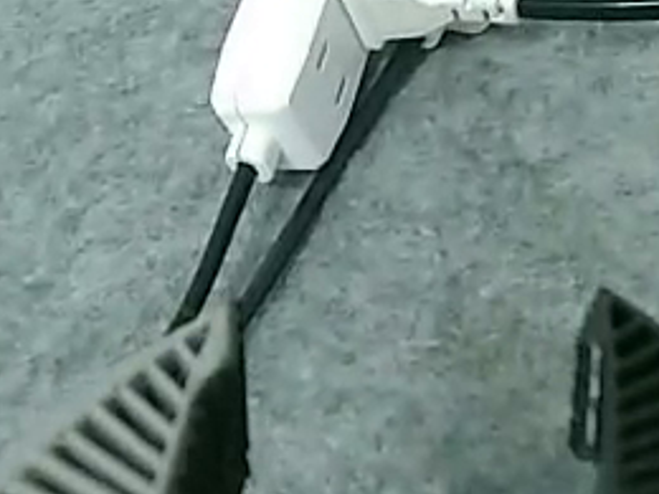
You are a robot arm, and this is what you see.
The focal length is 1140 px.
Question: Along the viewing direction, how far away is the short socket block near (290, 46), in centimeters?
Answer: 23.8 centimeters.

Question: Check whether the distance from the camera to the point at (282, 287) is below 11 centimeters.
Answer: No.

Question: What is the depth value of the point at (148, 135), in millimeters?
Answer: 283 millimeters.

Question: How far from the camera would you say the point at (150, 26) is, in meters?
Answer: 0.307 meters.

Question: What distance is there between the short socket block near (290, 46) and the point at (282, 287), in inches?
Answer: 2.0 inches.

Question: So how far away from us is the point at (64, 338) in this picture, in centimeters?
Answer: 25.3 centimeters.

